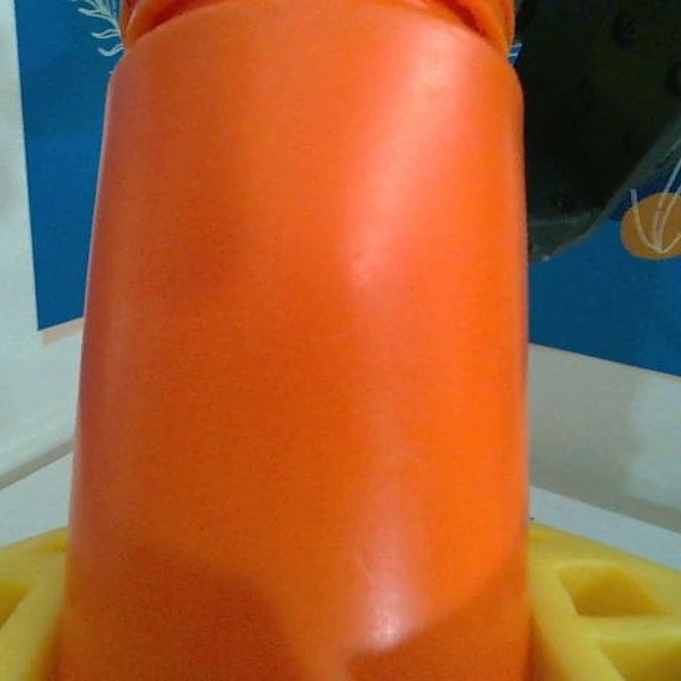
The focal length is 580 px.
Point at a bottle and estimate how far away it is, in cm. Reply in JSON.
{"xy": [302, 342], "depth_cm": 5.3}
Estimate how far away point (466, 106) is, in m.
0.060
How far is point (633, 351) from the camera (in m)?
0.546
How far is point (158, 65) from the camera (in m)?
0.060
